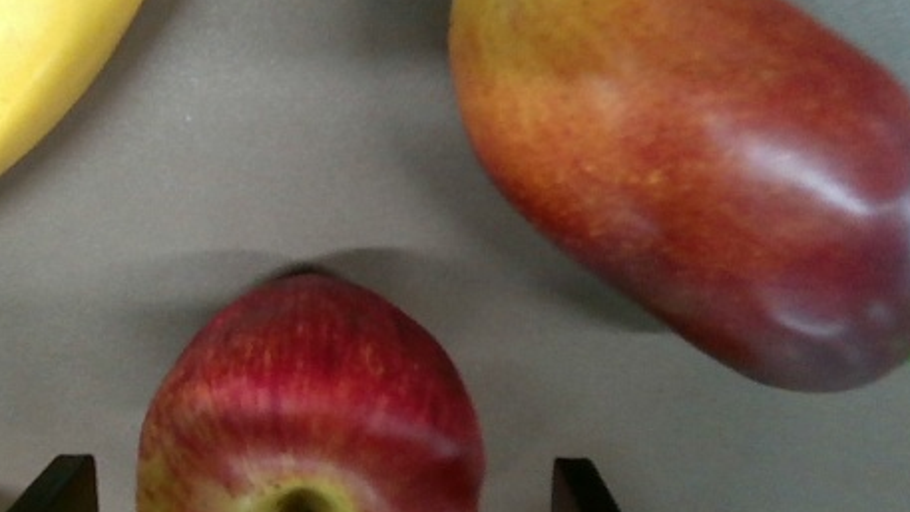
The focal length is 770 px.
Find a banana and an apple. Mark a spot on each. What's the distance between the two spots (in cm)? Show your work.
Banana: at (18, 0), depth ~ 14.2 cm
Apple: at (311, 469), depth ~ 13.8 cm
Gap in the image plane ~ 10.1 cm
Depth gap = 14.2 - 13.8 = 0.4 cm
Distance = sqrt(gap in the image plane**2 + depth gap**2) = sqrt(10.1**2 + 0.4**2) = 10.1 cm
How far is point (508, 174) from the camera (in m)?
0.152
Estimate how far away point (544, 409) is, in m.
0.207
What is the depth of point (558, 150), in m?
0.140
